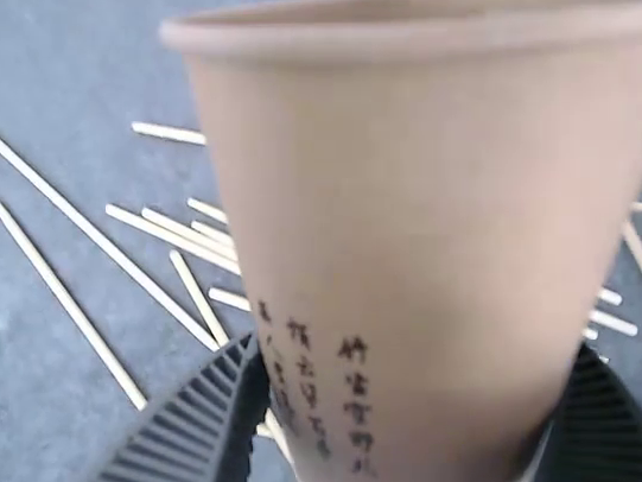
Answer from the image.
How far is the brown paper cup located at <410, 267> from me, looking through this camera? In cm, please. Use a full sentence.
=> Measured from the camera, the brown paper cup located at <410, 267> is 6.3 cm away.
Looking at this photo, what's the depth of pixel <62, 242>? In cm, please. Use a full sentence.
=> Pixel <62, 242> is at a depth of 26.6 cm.
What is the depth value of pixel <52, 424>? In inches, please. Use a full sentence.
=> Pixel <52, 424> has a depth from the camera of 10.2 in.
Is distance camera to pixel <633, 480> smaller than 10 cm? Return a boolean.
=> true
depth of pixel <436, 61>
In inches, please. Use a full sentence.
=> Along the camera's viewing axis, pixel <436, 61> is 1.9 in out.
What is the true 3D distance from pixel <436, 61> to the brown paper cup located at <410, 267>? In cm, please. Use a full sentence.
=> distance from pixel <436, 61> to the brown paper cup located at <410, 267> is roughly 2.4 cm
